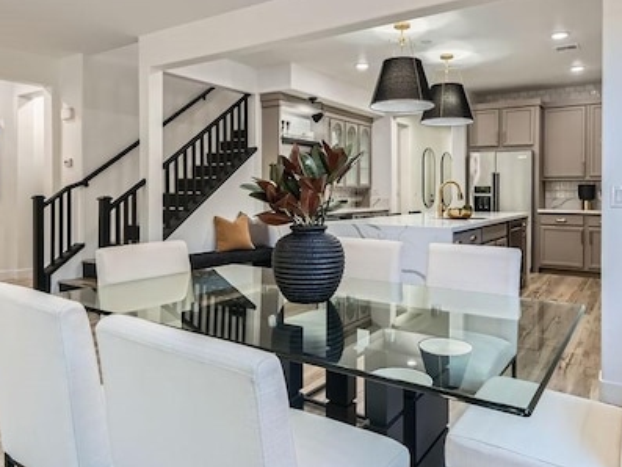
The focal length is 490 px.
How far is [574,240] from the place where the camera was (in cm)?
645

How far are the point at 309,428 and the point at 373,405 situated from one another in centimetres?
34

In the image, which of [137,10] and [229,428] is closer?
[229,428]

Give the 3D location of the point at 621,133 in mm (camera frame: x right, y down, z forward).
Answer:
(1610, -515, 2371)

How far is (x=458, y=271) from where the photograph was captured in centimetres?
253

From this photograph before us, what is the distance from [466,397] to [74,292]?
2.08 meters

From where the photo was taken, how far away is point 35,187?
7.28 meters

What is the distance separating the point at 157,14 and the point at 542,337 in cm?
395

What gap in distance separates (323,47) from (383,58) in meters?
0.80

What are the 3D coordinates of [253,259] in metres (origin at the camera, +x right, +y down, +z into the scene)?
(-0.62, 0.27, 5.56)

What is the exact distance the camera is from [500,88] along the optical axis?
22.9 feet

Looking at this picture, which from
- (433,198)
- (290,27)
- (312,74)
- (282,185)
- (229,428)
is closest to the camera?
(229,428)

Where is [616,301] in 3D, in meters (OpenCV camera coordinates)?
(1.60, 0.36, 2.45)

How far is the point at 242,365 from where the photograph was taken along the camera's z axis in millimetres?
862

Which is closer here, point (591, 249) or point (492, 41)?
point (492, 41)

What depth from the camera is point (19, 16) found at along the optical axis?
4.36 meters

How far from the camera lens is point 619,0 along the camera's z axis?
2303 mm

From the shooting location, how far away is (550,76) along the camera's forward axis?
6.15m

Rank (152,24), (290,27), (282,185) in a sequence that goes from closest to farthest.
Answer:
(282,185) < (290,27) < (152,24)

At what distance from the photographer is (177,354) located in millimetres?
962

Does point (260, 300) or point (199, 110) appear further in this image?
point (199, 110)

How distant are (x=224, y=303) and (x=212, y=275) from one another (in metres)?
0.80

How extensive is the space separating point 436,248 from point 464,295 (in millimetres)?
427
